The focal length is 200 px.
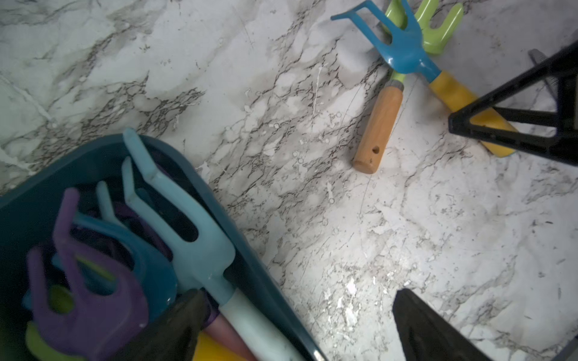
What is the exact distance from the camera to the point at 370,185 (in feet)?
0.634

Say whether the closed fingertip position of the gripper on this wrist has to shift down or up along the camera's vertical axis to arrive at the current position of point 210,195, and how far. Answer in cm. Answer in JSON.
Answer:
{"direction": "up", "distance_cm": 4.4}

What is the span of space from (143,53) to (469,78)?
0.331 metres

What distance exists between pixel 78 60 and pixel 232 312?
255 mm

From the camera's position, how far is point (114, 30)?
0.640 feet

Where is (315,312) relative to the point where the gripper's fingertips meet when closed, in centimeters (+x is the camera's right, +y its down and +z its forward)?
(1.7, 5.4, 8.0)

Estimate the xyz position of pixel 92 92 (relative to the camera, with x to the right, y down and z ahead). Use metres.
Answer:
(-0.188, -0.080, 0.187)

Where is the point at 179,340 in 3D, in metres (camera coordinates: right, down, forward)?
(-0.047, 0.059, 0.081)

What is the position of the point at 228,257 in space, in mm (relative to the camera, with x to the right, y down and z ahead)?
(-44, 45, 133)

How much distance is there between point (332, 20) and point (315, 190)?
16.8cm

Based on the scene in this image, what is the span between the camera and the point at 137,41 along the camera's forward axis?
0.641 ft

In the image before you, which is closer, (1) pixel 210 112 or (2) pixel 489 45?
(1) pixel 210 112

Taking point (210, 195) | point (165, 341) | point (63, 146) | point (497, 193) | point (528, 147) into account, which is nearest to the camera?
point (165, 341)

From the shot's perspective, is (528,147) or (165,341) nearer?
(165,341)

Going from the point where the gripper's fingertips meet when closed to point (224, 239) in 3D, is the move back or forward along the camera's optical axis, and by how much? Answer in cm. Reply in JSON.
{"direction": "forward", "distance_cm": 3.4}

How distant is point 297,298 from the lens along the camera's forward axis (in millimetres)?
176

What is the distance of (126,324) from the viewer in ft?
0.375

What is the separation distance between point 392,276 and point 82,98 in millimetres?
322

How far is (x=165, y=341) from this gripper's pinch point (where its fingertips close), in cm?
5.2

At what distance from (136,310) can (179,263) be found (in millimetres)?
30

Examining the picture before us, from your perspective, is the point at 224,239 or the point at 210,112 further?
the point at 210,112

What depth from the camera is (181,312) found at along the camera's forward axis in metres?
0.081

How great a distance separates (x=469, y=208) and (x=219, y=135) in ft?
0.817

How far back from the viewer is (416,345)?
3.07 inches

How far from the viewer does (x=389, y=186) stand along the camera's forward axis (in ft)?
0.637

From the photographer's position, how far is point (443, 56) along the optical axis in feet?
0.704

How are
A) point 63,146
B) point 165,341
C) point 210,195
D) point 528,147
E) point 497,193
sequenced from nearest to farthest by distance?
1. point 165,341
2. point 210,195
3. point 528,147
4. point 63,146
5. point 497,193
